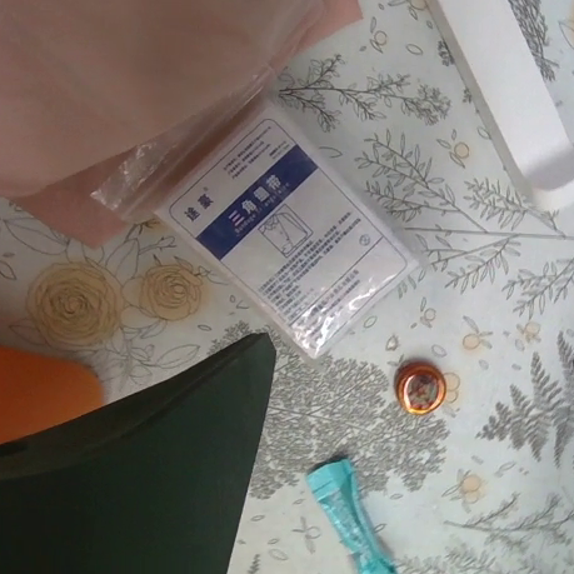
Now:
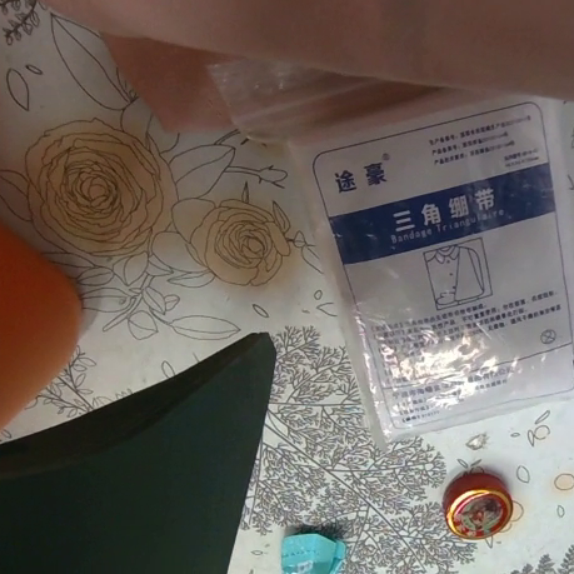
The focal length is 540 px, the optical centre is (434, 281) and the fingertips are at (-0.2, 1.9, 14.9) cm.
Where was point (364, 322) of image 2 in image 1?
[252, 289]
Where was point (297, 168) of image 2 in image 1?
[166, 223]
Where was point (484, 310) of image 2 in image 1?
[315, 244]
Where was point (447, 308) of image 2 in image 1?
[291, 253]
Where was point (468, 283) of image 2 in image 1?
[294, 232]
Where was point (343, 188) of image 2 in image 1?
[193, 217]
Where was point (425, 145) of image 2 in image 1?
[223, 172]
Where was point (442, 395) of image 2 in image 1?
[326, 310]
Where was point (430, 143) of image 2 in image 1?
[224, 169]
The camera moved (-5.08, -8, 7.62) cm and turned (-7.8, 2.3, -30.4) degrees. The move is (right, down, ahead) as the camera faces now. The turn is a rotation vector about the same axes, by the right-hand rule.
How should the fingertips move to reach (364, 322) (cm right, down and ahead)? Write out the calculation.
Same point in image 1: (252, 289)
Lens distortion: small
Corrected for the turn = (252, 289) rotated by (7.8, -2.3, 30.4) degrees = (266, 116)
Shift in y = 116 − 322 = -206 px
Pixels from centre = 116 − 281 = -165 px
Depth = (focal length × move down − pixels from centre × move ahead) ÷ shift = (540 × (-8) − (-165) × 7.62) ÷ (-206) = (-4320 − (-1257.3)) ÷ (-206) = -3062.7 ÷ (-206) = 14.9 cm
Right of the camera = (x − centre x) × depth ÷ focal length = (364 − 434) × 14.9 ÷ 540 = -1.9 cm
Down from the camera = (y − centre y) × depth ÷ focal length = (322 − 281) × 14.9 ÷ 540 = 1.1 cm
From the fingertips = (right, down, depth) − fingertips = (-1.9, 1.1, 14.9) − (-0.2, 1.9, 14.9) = (-1.7, -0.8, 0.0) cm
If I closed now, would that point be between the fingertips? maybe
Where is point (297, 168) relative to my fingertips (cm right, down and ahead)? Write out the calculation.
Same point in image 1: (166, 223)
Lens distortion: small
Corrected for the turn = (166, 223) rotated by (7.8, -2.3, 30.4) degrees = (218, 5)
Shift in y = 5 − 168 = -163 px
Pixels from centre = 5 − 281 = -276 px
Depth = (focal length × move down − pixels from centre × move ahead) ÷ shift = (540 × (-8) − (-276) × 7.62) ÷ (-163) = (-4320 − (-2103.12)) ÷ (-163) = -2216.88 ÷ (-163) = 13.6 cm
Right of the camera = (x − centre x) × depth ÷ focal length = (297 − 434) × 13.6 ÷ 540 = -3.5 cm
Down from the camera = (y − centre y) × depth ÷ focal length = (168 − 281) × 13.6 ÷ 540 = -2.8 cm
From the fingertips = (right, down, depth) − fingertips = (-3.5, -2.8, 13.6) − (-0.2, 1.9, 14.9) = (-3.3, -4.7, -1.3) cm
If I closed now, would that point be between the fingertips? no
